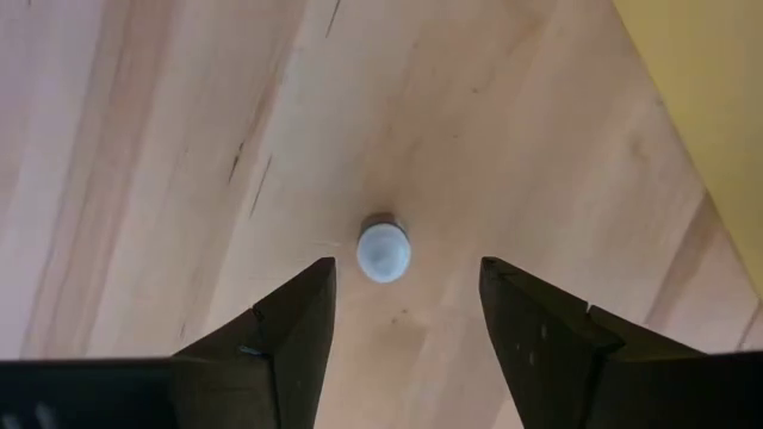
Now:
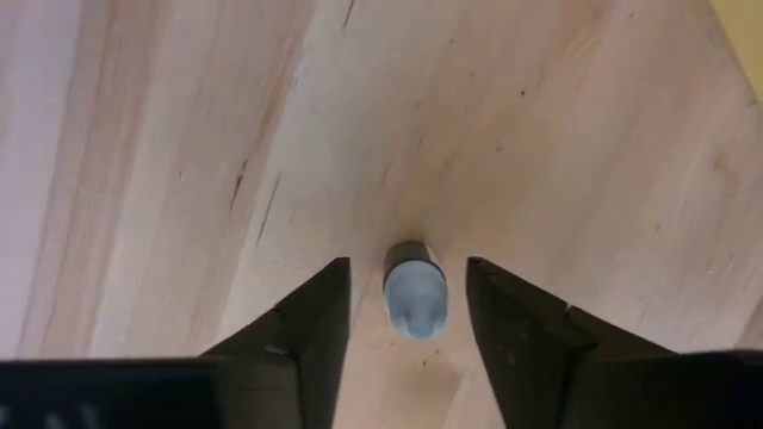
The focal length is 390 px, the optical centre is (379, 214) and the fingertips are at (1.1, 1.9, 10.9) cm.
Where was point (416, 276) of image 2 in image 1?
[383, 236]
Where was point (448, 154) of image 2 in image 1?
[413, 140]
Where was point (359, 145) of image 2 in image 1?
[339, 132]
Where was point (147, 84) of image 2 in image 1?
[159, 74]
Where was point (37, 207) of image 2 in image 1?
[56, 182]
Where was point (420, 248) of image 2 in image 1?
[388, 216]
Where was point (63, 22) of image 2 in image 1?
[88, 22]
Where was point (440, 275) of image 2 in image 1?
[404, 236]
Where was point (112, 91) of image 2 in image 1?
[128, 81]
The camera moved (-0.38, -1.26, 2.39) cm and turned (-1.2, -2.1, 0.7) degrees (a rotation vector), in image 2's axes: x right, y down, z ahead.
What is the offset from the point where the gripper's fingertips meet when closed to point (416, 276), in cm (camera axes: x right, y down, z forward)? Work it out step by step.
In image 1: (383, 236)
Lens distortion: small
With the camera's turn undone = (383, 236) rotated by (1.2, 2.1, -0.7) degrees = (398, 228)
Parallax in y = 228 - 276 = -48 px
Pixels from centre = 228 - 214 = 14 px
Depth = (focal length · move down - pixels from centre · move ahead) / parallax = (390 · (-1.26) - 14 · 2.39) / (-48) = (-491.4 - 33.46) / (-48) = -524.86 / (-48) = 10.9 cm
Right of the camera = (x - centre x) · depth / focal length = (416 - 379) · 10.9 / 390 = 1.0 cm
Down from the camera = (y - centre y) · depth / focal length = (276 - 214) · 10.9 / 390 = 1.7 cm
Offset = (right, down, depth) - fingertips = (1.0, 1.7, 10.9) - (1.1, 1.9, 10.9) = (-0.1, -0.2, 0.0) cm
Is that point where the fingertips would close? yes
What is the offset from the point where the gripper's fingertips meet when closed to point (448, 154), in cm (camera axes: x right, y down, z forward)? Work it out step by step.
In image 1: (413, 140)
Lens distortion: small
With the camera's turn undone = (413, 140) rotated by (1.2, 2.1, -0.7) degrees = (427, 131)
Parallax in y = 131 - 154 = -23 px
Pixels from centre = 131 - 214 = -83 px
Depth = (focal length · move down - pixels from centre · move ahead) / parallax = (390 · (-1.26) - (-83) · 2.39) / (-23) = (-491.4 - (-198.37)) / (-23) = -293.03 / (-23) = 12.7 cm
Right of the camera = (x - centre x) · depth / focal length = (448 - 379) · 12.7 / 390 = 2.2 cm
Down from the camera = (y - centre y) · depth / focal length = (154 - 214) · 12.7 / 390 = -2.0 cm
Offset = (right, down, depth) - fingertips = (2.2, -2.0, 12.7) - (1.1, 1.9, 10.9) = (1.1, -3.9, 1.8) cm
Is that point where the fingertips would close? no
